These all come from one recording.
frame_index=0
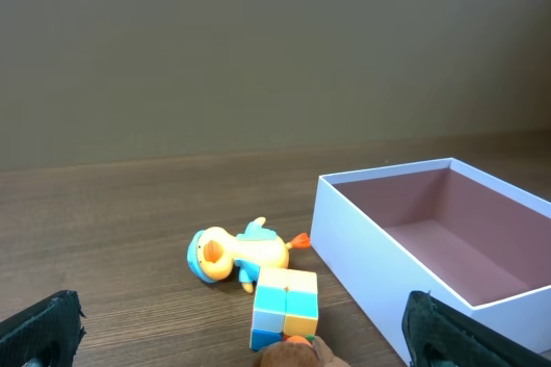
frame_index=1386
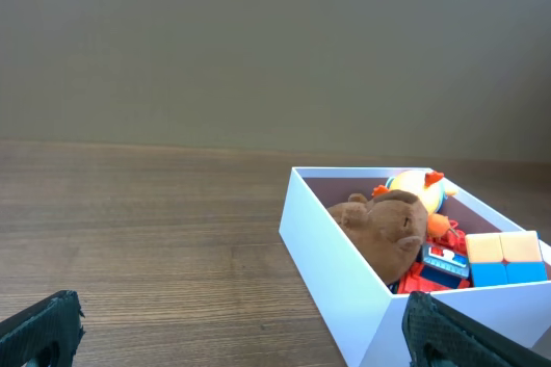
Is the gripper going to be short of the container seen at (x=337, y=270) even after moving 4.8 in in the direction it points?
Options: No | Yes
Yes
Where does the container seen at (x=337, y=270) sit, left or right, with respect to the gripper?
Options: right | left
right
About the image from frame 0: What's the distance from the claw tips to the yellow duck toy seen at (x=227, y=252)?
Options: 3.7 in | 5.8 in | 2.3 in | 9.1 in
9.1 in
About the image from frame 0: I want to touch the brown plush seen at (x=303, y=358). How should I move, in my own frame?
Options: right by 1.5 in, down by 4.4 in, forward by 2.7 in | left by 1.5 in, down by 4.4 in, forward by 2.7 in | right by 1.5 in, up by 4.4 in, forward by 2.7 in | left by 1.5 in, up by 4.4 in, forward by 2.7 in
right by 1.5 in, down by 4.4 in, forward by 2.7 in
